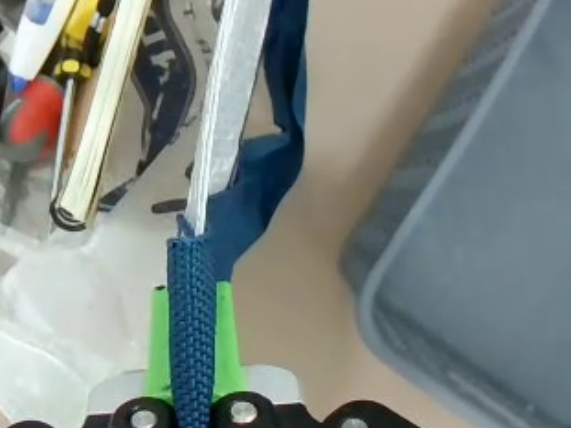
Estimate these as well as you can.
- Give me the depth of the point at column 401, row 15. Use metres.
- about 0.362 metres
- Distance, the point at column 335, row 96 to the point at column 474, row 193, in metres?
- about 0.102 metres
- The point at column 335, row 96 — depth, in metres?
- about 0.371 metres
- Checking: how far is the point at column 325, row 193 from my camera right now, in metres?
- about 0.379 metres
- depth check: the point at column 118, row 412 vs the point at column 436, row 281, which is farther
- the point at column 436, row 281
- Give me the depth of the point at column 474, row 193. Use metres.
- about 0.386 metres
